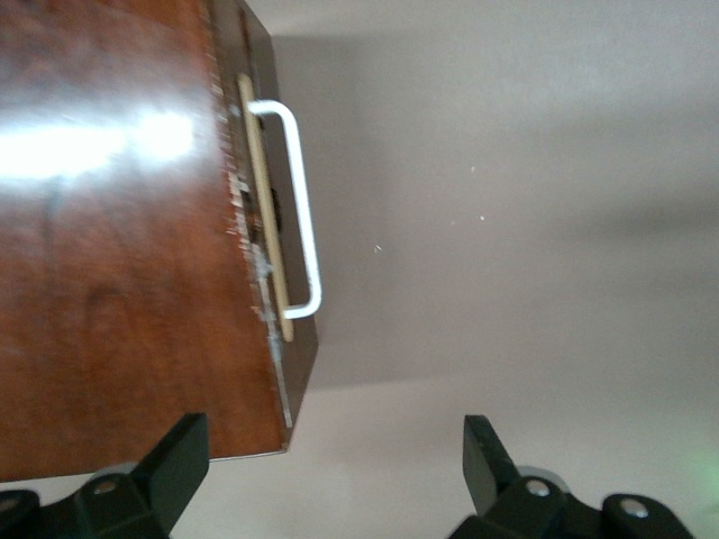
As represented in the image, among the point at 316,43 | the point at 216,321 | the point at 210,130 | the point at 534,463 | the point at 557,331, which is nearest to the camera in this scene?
the point at 210,130

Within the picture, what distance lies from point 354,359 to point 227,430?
0.235m

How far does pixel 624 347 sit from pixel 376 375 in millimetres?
301

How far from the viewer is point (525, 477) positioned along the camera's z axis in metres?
0.111

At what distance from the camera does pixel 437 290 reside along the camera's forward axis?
511 millimetres

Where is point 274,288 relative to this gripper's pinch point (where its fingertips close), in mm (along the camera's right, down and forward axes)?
(-55, -52, 159)

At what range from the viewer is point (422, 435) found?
55.4 cm

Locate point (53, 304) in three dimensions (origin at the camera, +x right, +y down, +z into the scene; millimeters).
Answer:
(-213, 21, 296)

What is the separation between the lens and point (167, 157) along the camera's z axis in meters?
0.272

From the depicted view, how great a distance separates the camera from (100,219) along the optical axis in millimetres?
282

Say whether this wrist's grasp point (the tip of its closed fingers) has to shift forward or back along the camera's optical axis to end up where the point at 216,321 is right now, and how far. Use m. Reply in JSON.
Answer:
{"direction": "forward", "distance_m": 0.131}

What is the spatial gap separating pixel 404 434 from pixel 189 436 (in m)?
0.459

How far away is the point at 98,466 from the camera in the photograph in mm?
325

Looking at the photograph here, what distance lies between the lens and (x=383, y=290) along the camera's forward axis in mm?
512

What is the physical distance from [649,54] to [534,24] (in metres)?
0.125

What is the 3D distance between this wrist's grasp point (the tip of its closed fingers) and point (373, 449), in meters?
0.429

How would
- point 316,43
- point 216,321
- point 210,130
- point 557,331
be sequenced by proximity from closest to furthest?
point 210,130 < point 216,321 < point 316,43 < point 557,331

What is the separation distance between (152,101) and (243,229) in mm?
94

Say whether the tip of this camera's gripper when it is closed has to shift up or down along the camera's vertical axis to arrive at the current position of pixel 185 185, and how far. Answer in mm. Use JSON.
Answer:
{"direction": "up", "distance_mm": 118}

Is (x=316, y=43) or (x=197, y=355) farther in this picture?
(x=316, y=43)

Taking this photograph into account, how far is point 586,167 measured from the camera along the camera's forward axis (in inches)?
18.69

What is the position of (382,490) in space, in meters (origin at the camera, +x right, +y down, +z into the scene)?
(0.026, 0.286, 0.574)

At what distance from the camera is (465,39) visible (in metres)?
0.449

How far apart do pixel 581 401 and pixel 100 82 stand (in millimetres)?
583

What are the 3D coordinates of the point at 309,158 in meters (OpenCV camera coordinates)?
(-0.059, -0.127, 0.479)

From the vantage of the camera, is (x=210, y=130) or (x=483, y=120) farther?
(x=483, y=120)

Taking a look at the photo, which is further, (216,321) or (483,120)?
(483,120)
